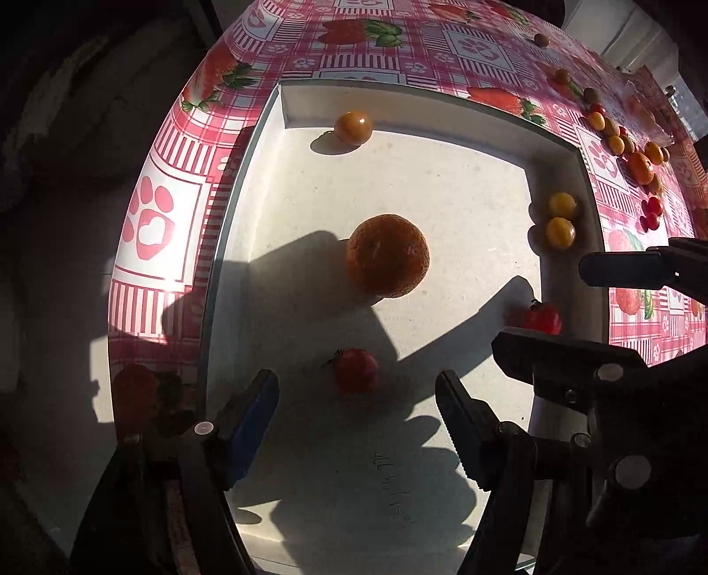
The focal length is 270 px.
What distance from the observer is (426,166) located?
151 millimetres

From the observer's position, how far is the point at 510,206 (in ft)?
0.490

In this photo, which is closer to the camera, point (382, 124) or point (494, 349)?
point (494, 349)

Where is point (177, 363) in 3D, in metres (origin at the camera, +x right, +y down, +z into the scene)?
(-0.101, 0.035, 0.127)

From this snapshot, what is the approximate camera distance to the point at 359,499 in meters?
0.125

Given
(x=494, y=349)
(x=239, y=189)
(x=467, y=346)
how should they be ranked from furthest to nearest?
(x=467, y=346) > (x=239, y=189) > (x=494, y=349)

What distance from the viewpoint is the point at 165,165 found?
0.385 ft

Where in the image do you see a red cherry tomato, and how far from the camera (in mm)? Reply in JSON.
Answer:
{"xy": [356, 369], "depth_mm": 117}

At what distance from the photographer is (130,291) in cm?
10.5

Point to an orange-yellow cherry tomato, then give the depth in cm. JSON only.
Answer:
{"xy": [353, 127], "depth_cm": 13.5}

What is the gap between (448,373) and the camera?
10.9 cm

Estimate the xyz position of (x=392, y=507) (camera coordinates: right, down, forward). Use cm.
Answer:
(2.1, 11.8, 12.4)

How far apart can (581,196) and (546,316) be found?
0.095 m

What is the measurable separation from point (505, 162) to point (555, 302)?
0.335 ft

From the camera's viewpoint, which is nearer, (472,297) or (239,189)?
(239,189)

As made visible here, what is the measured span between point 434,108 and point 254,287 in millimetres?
154

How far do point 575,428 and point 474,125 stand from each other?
0.206m

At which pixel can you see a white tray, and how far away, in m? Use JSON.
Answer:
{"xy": [443, 186], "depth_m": 0.150}

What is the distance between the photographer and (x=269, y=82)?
160 millimetres

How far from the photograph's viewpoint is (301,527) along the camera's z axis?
0.121 meters
